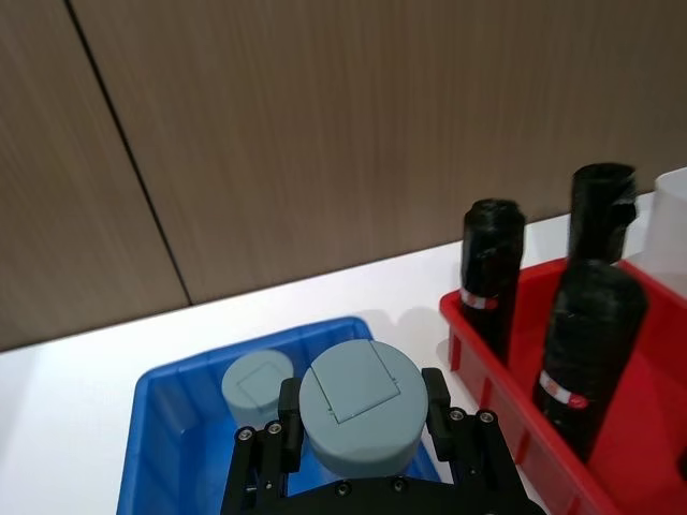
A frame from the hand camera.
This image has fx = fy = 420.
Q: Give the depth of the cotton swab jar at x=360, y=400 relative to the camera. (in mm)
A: 161 millimeters.
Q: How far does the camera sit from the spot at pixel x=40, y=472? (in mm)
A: I'd estimate 325 millimeters.
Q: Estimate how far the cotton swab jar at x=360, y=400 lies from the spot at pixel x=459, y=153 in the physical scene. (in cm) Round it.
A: I'd say 38 centimeters.
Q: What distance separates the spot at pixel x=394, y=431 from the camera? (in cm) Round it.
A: 16 centimeters.
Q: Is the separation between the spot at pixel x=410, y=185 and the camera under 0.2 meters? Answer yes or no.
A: No
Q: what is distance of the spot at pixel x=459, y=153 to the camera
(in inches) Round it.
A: 19 inches from the camera.
